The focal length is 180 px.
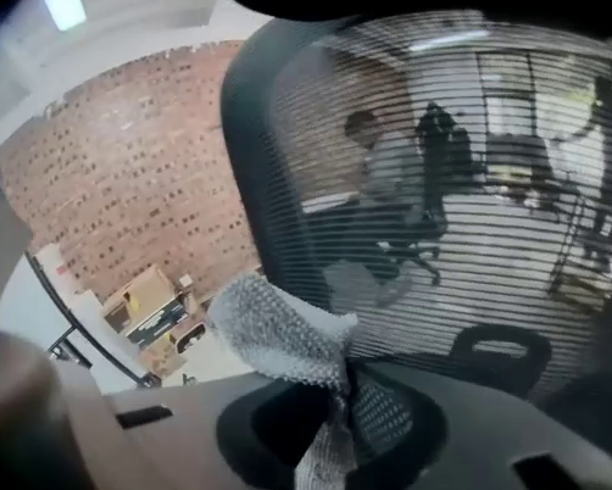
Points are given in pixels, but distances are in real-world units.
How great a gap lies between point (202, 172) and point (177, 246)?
655 millimetres

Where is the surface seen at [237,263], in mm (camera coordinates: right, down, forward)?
(-672, 174, 1767)

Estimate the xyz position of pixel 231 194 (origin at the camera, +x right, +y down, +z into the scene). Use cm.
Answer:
(-67.6, -45.8, 163.2)

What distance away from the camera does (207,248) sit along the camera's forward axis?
1.60m

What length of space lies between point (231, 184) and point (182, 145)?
530mm

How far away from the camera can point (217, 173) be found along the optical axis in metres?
1.54

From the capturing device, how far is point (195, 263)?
156.8 cm

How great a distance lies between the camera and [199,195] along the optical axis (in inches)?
58.87

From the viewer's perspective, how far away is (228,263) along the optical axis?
1724 mm

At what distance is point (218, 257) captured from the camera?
65.71 inches

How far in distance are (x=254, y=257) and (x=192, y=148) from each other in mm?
1132

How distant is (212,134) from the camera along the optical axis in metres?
1.44

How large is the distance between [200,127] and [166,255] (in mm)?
1097

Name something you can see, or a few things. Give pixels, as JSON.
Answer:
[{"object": "black mesh backrest", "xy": [469, 189]}, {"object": "grey-white knitted cloth", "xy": [281, 323]}]

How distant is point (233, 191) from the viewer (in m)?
1.64
